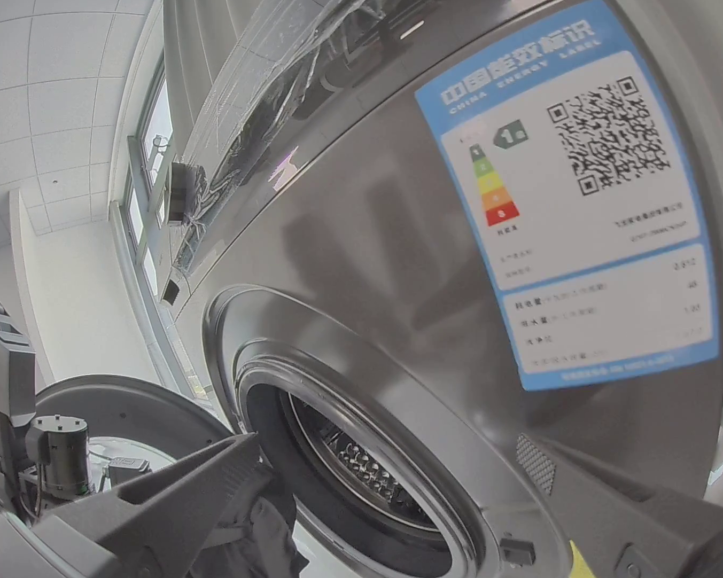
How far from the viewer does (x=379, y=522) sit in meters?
0.328

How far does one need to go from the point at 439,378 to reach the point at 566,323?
0.183 feet

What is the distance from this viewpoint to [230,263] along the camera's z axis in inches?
7.74

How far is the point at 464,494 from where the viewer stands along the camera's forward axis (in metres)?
0.132

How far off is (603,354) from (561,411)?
1.05 inches

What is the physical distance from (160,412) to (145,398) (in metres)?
0.029

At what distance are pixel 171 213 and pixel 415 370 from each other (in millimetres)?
239

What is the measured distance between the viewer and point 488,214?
0.078 m

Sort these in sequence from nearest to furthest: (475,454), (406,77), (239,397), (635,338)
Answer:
(635,338) < (406,77) < (475,454) < (239,397)

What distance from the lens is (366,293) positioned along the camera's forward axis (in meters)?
0.120

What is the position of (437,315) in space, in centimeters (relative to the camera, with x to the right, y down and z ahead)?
(2.8, 1.0, 10.0)

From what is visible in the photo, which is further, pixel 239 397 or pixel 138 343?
pixel 138 343

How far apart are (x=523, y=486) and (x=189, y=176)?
307mm

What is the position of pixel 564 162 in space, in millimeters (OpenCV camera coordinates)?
(54, -35, 59)

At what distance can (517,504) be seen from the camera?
0.341 feet

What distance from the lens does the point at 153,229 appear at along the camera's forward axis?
2294 millimetres

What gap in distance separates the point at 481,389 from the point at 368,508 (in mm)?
394

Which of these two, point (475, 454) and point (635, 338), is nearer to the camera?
point (635, 338)

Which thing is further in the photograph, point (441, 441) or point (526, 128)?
point (441, 441)

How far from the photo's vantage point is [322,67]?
93 mm

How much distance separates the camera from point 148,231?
7.439ft

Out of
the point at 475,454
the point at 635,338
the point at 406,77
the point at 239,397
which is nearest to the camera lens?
the point at 635,338

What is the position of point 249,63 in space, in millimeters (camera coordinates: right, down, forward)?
(-64, -125, 124)
